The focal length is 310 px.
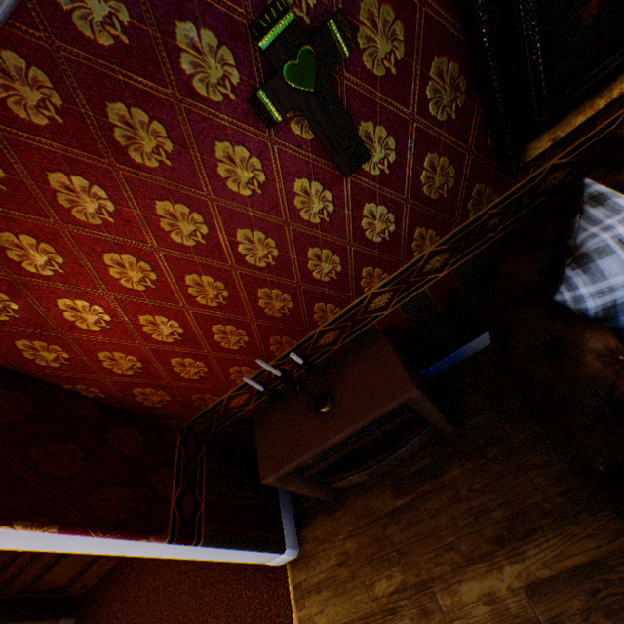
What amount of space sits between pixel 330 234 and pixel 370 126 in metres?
0.51

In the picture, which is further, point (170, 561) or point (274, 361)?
point (170, 561)

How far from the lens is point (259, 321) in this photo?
1.87 m

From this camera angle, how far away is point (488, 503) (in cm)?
202

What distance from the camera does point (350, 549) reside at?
92.7 inches

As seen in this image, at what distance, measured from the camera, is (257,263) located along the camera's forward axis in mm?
1627

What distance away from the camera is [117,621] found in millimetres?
3275

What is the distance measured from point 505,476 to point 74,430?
104 inches

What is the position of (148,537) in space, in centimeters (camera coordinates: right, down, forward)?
(-90, 125, 173)

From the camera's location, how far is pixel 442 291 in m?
2.07

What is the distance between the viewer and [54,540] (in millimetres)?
1479

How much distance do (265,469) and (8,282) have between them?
1.73m

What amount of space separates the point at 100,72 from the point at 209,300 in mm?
998

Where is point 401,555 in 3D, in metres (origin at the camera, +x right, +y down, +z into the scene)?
(0.61, 1.68, 2.15)

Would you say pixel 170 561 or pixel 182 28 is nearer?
pixel 182 28

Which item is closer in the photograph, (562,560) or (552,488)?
(562,560)

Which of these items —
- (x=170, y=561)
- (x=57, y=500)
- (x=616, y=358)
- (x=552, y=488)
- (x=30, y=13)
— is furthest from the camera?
(x=170, y=561)

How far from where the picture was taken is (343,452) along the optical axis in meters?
2.19

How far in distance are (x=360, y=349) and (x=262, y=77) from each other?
5.27 ft

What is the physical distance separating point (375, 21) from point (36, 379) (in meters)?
2.35

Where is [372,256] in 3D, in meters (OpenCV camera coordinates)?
(0.35, -0.31, 1.77)

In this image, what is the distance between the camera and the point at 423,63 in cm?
124

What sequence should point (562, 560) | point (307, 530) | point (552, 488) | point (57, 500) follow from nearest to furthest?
point (57, 500) < point (562, 560) < point (552, 488) < point (307, 530)
